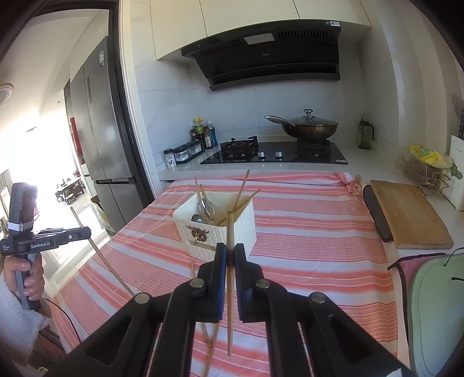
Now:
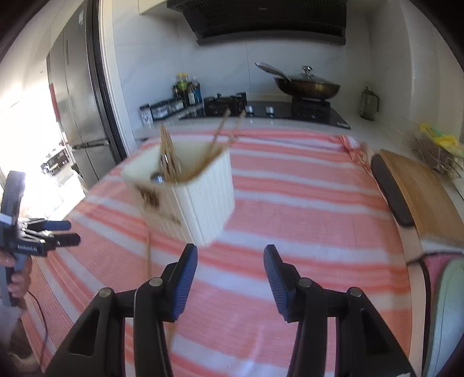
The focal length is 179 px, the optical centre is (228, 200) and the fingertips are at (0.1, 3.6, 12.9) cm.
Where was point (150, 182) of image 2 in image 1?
[195, 223]
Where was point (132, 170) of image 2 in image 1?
[179, 213]
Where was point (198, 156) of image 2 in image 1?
[228, 203]
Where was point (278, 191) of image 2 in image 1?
[288, 225]
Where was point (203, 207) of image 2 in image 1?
[236, 240]
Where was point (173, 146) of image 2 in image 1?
[205, 193]
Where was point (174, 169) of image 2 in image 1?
[209, 212]
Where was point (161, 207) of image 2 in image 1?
[206, 241]
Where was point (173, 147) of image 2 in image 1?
[206, 194]
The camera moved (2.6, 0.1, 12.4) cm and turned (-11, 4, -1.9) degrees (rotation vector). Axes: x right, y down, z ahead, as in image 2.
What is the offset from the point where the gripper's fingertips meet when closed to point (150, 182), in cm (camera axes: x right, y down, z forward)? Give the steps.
In image 1: (195, 223)
Lens distortion: too large to triangulate
Depth ≈ 22.0 cm
Right of the camera ≈ -10.3 cm
Down from the camera ≈ -2.3 cm
Offset = (right, down, depth) − fingertips = (-10.3, -2.3, 22.0) − (0.1, 3.6, 12.9) = (-10.4, -5.9, 9.1) cm
Between the fingers? no
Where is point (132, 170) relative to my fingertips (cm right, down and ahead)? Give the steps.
In image 1: (179, 213)
Lens distortion: too large to triangulate
Depth ≈ 28.0 cm
Right of the camera ≈ -17.2 cm
Down from the camera ≈ -5.4 cm
Offset = (right, down, depth) − fingertips = (-17.2, -5.4, 28.0) − (0.1, 3.6, 12.9) = (-17.3, -9.0, 15.1) cm
Between the fingers? no
